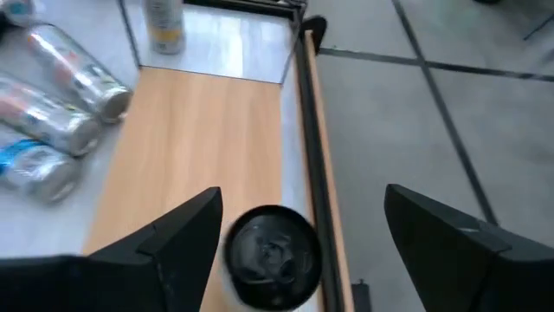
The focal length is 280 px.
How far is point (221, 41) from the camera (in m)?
0.510
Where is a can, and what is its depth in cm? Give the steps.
Position in the image: (45, 117)
Edge pixels: (35, 137), (53, 98)
Size in pixels = sqrt((53 - 35)^2 + (137 - 98)^2) = 43 px
Real size ≈ 4.9 cm
Distance from the camera = focal length * real size / size in pixels = 280 * 4.9 / 43 = 31.9 cm
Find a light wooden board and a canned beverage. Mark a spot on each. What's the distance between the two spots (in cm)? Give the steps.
Light wooden board: at (201, 137), depth ≈ 35.0 cm
Canned beverage: at (75, 69), depth ≈ 35.2 cm
Gap in the image plane ≈ 18.2 cm
Depth gap = 35.2 - 35.0 = 0.2 cm
Straight-line distance = sqrt(gap in the image plane^2 + depth gap^2) = sqrt(18.2^2 + 0.2^2) = 18.2 cm
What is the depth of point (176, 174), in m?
0.320
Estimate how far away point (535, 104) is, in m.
2.054
